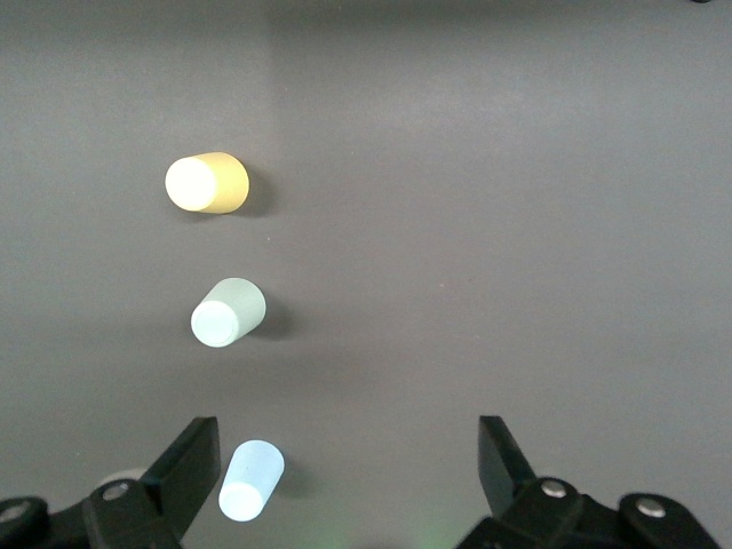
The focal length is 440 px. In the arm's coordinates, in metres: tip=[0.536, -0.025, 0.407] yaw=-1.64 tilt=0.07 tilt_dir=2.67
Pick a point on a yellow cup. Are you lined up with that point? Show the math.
Yellow cup: pixel (209, 182)
Where the gripper would land: (366, 264)
Offset right in the picture ≈ -0.165 m
Offset up in the picture ≈ 0.104 m
Picture right, in the arm's axes = (cos(yaw), sin(yaw)) = (cos(-1.64), sin(-1.64)) = (-0.069, -0.998)
Picture up, in the arm's axes = (-sin(yaw), cos(yaw)) = (0.998, -0.069)
Move = offset right · picture right + offset up · picture up = -0.165 · (-0.069, -0.998) + 0.104 · (0.998, -0.069) = (0.115, 0.157) m
New position = tip + move = (0.536, -0.025) + (0.115, 0.157) = (0.651, 0.132) m
Length of the move = √(0.115² + 0.157²) = 0.195 m
Lined up (within 0.02 m)? 0.195 ≥ 0.02, so no
